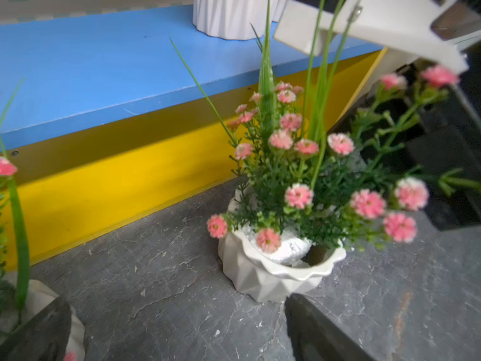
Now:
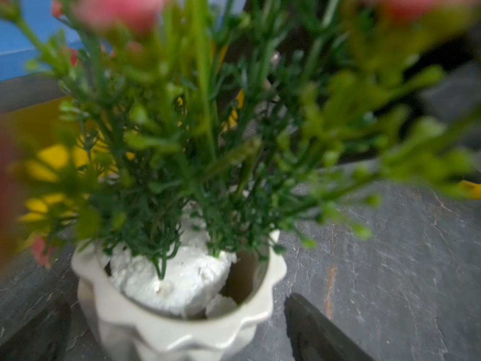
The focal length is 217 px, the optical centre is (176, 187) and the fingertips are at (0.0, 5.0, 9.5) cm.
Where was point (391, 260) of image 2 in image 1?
[477, 302]
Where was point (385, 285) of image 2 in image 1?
[466, 322]
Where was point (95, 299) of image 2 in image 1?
[243, 246]
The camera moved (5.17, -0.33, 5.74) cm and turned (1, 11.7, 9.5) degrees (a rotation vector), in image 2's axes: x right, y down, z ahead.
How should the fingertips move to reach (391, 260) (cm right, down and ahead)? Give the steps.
Match in image 1: (477, 302)
Lens distortion: small, but non-square pixels can throw off triangulation
Estimated depth ≈ 21.6 cm
Right of the camera ≈ 21.5 cm
Down from the camera ≈ 6.9 cm
From the fingertips = (right, down, depth) - fingertips = (21.5, 6.9, 21.6) - (0.0, 5.0, 9.5) = (21.5, 1.9, 12.1) cm
Would the fingertips close on that exact spot? no
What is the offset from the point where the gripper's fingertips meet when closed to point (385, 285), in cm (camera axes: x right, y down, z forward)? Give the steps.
Match in image 1: (466, 322)
Lens distortion: small, but non-square pixels can throw off triangulation
Estimated depth ≈ 19.9 cm
Right of the camera ≈ 19.3 cm
Down from the camera ≈ 8.5 cm
From the fingertips = (right, down, depth) - fingertips = (19.3, 8.5, 19.9) - (0.0, 5.0, 9.5) = (19.3, 3.5, 10.4) cm
Would the fingertips close on that exact spot? no
